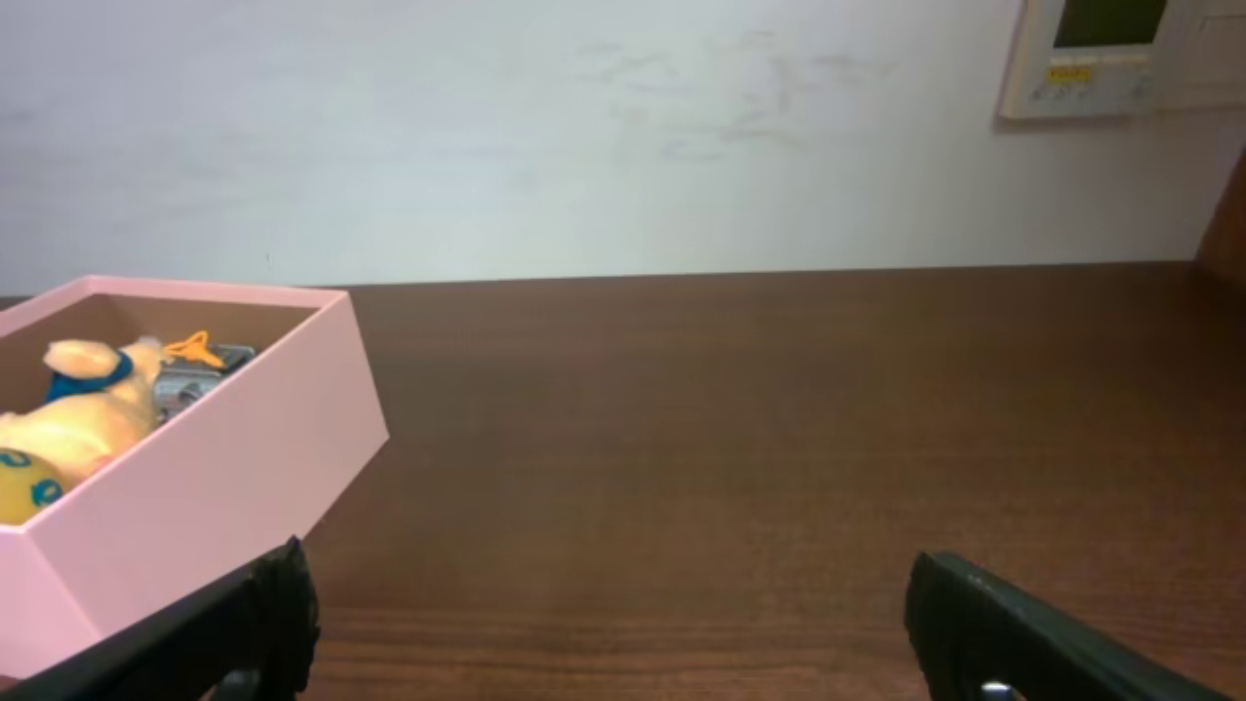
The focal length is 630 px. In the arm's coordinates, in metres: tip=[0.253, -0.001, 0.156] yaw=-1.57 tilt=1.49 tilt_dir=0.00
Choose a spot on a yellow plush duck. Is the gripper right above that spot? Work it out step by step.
Yellow plush duck: at (92, 421)
Going straight down, the gripper lands: below the picture
Gap right in the picture ≈ -0.283 m
Gap up in the picture ≈ 0.201 m
Picture right, in the arm's axes = (cos(yaw), sin(yaw)) = (cos(-1.57), sin(-1.57)) = (0.001, -1.000)
Picture up, in the arm's axes = (-sin(yaw), cos(yaw)) = (1.000, 0.001)
Move = gap right × picture right + gap up × picture up = -0.283 × (0.001, -1.000) + 0.201 × (1.000, 0.001) = (0.201, 0.283) m
Target = tip + move = (0.253, -0.001) + (0.201, 0.283) = (0.454, 0.282) m
Length of the move = √(0.201² + 0.283²) = 0.347 m
Lined up (within 0.02 m)? 0.347 ≥ 0.02, so no
